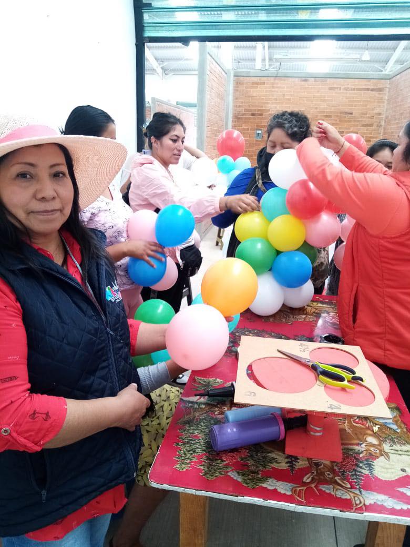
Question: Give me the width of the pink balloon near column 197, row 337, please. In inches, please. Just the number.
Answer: 5.1

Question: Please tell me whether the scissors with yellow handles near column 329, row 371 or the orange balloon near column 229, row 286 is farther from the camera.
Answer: orange balloon

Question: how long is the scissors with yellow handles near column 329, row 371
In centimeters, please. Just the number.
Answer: 17.3

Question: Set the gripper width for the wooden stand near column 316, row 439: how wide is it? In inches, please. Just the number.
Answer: 4.2

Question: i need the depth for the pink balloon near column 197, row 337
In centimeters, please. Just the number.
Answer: 104.1

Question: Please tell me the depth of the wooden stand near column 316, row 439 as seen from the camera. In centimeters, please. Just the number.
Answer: 100.8

